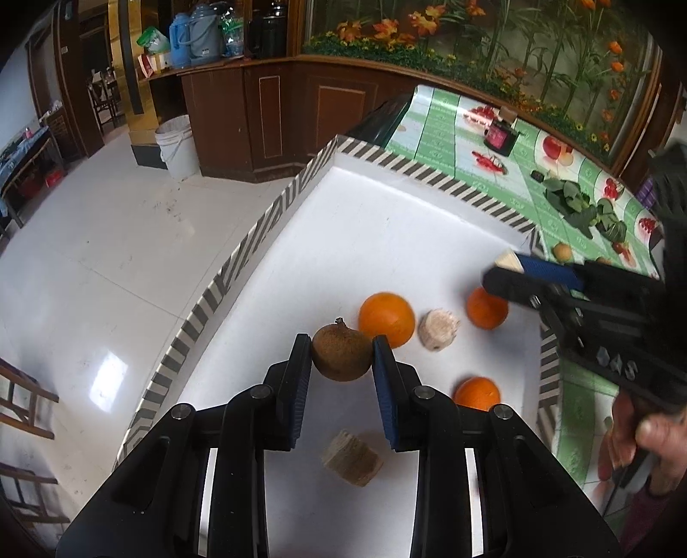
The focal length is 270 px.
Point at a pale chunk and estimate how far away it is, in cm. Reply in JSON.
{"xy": [438, 329], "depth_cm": 15.5}
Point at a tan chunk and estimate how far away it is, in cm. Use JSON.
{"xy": [352, 457], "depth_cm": 10.1}
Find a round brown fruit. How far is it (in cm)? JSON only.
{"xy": [341, 352], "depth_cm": 11.0}
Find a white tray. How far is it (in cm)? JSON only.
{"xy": [378, 215], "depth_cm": 22.6}
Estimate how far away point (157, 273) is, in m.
1.044
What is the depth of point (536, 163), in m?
0.411
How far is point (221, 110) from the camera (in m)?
1.059
